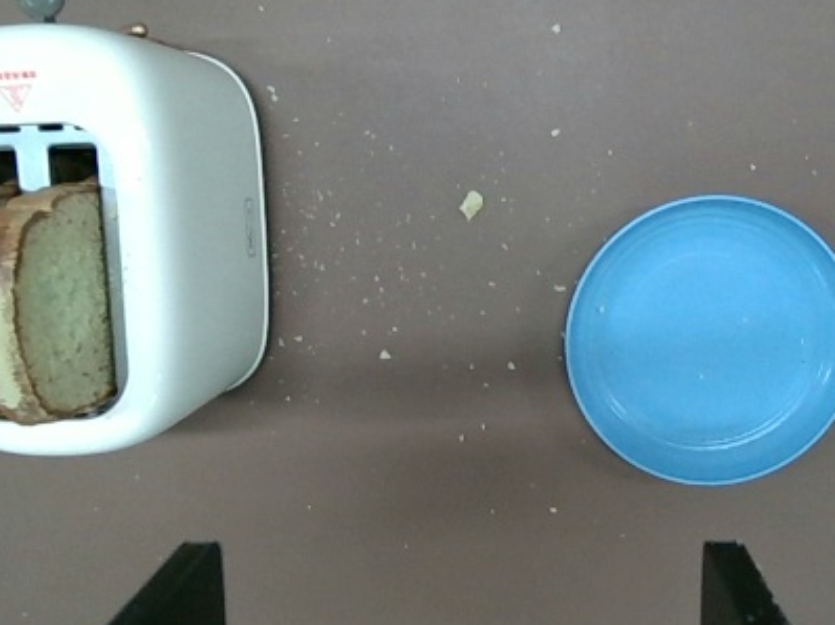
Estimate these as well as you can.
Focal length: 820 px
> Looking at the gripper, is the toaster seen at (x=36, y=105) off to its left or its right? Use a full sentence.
Relative to the gripper, the toaster seen at (x=36, y=105) is on the left.
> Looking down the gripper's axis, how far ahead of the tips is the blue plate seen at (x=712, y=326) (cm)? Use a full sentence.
Along where the gripper points, the separation between its tips and the blue plate seen at (x=712, y=326) is 40 cm.
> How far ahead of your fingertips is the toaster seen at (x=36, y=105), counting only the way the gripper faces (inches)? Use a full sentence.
The fingertips would draw level with the toaster seen at (x=36, y=105) after a forward move of 10 in.
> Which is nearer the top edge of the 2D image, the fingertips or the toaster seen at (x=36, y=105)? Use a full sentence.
The toaster seen at (x=36, y=105) is closer to the top edge than the fingertips.
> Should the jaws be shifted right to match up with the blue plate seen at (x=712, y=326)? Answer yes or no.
yes
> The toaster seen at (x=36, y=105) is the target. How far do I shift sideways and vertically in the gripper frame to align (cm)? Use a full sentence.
The gripper should go 23 cm to the left and 11 cm up.
